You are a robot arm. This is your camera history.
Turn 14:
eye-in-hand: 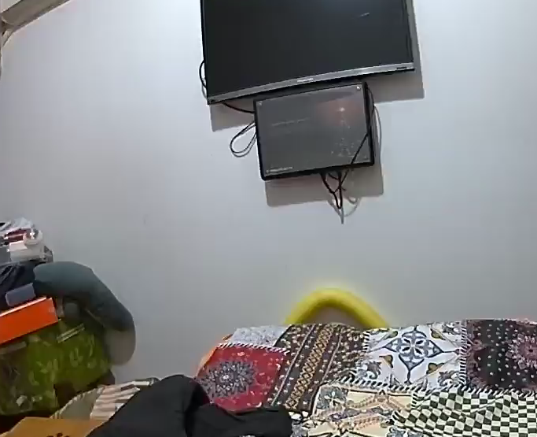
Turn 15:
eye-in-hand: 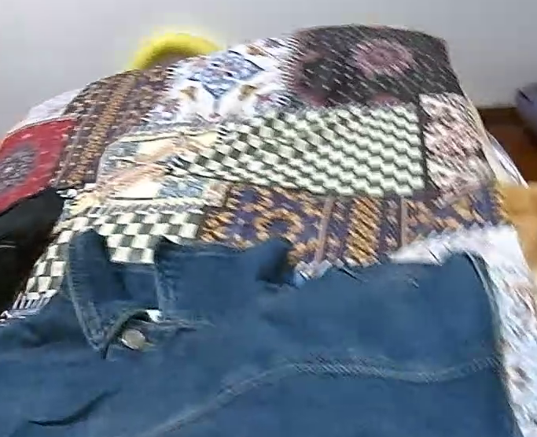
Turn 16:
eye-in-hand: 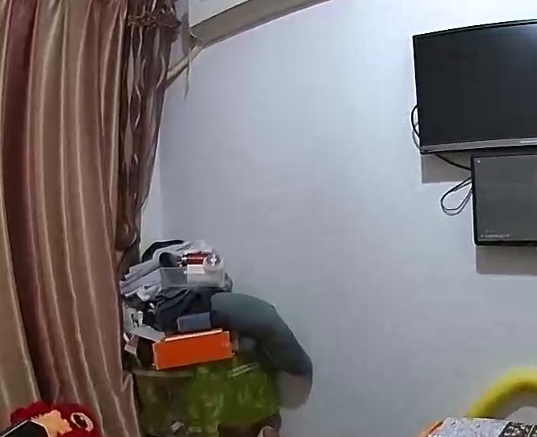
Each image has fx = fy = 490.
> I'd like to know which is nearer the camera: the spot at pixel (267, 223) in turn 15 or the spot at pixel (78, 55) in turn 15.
the spot at pixel (267, 223) in turn 15
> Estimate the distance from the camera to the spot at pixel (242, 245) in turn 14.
1.8 m
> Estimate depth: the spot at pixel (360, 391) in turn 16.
1.7 m
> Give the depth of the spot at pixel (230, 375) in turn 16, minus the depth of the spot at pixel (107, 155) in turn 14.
-0.3 m
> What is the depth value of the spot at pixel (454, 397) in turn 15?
0.2 m
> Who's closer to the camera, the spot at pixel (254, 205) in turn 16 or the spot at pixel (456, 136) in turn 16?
the spot at pixel (456, 136) in turn 16
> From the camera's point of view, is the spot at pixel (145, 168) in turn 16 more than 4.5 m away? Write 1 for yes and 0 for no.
0
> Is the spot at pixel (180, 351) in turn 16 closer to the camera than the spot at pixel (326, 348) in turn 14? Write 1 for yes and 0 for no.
0
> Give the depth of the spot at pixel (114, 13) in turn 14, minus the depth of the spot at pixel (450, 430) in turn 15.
1.7 m
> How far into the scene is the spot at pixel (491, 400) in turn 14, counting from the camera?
0.7 m
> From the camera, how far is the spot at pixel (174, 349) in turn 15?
0.3 m
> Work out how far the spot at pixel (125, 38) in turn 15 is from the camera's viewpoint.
1.4 m
